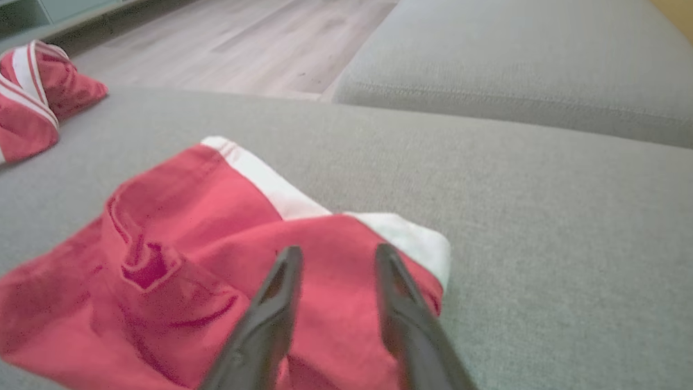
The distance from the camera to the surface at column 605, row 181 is 25.8 centimetres.
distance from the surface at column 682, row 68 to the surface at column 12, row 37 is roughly 241.0 centimetres
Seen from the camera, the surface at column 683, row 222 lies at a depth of 22.3 centimetres.
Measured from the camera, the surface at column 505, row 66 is 49.0 centimetres away.
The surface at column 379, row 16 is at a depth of 194.0 centimetres.
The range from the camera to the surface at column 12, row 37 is 157.9 centimetres.
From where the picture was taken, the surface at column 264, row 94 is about 129.5 centimetres away.
